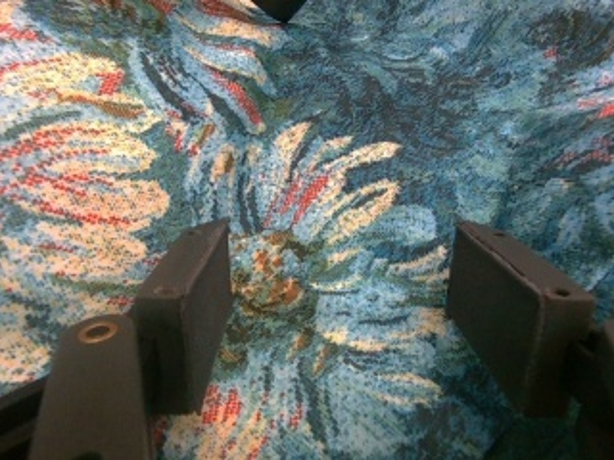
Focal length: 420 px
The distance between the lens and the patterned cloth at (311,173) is 10 cm.
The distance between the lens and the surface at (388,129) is 11 cm.
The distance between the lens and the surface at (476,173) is 10 cm.
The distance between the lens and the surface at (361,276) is 9 cm.
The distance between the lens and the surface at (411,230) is 9 cm.
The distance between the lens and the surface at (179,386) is 7 cm.
